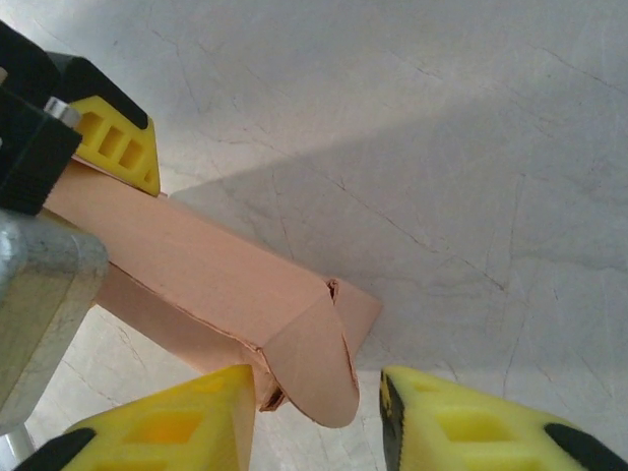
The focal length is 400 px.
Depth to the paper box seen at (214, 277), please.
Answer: about 4.0 inches
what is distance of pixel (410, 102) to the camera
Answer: about 8.8 inches
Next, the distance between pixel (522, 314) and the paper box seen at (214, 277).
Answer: about 6.1 inches
